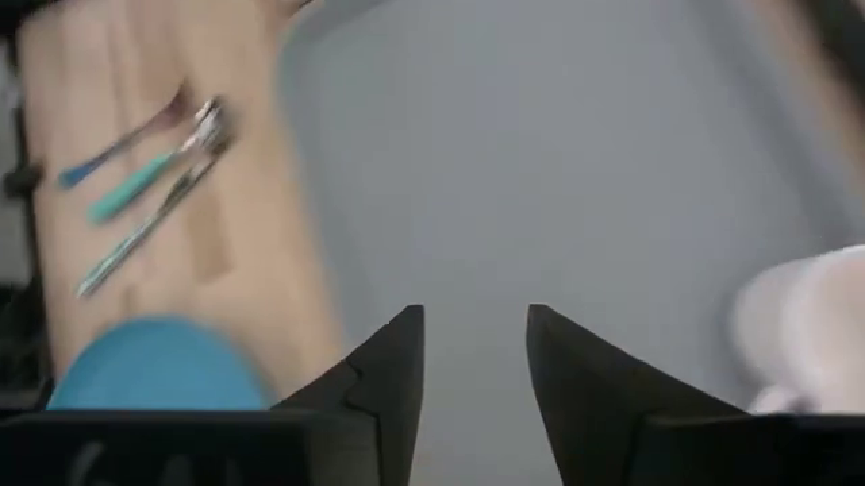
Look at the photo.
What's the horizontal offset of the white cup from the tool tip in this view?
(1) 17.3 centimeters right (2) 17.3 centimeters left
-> (1)
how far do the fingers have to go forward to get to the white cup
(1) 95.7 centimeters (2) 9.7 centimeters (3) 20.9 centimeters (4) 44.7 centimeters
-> (2)
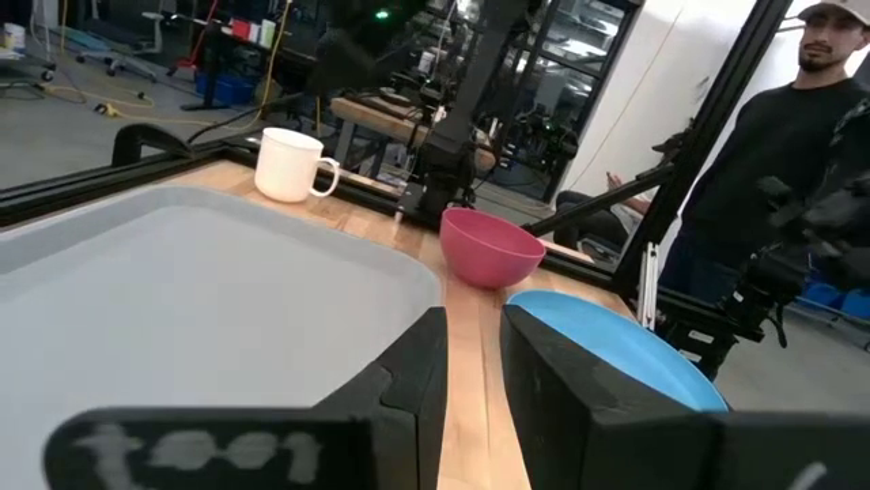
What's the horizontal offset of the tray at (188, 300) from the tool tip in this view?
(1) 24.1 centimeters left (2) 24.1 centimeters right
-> (1)
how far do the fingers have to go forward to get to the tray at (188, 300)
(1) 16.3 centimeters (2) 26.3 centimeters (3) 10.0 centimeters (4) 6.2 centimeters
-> (2)
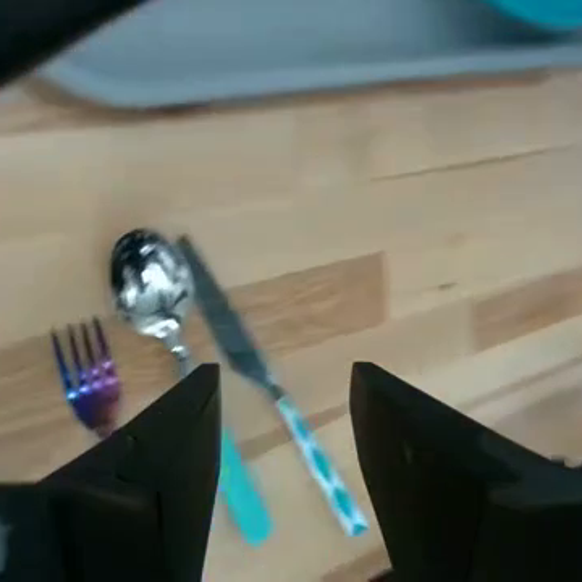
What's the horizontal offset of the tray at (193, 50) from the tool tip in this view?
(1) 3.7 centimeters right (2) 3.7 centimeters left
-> (2)
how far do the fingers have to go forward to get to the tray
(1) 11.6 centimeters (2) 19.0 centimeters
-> (2)
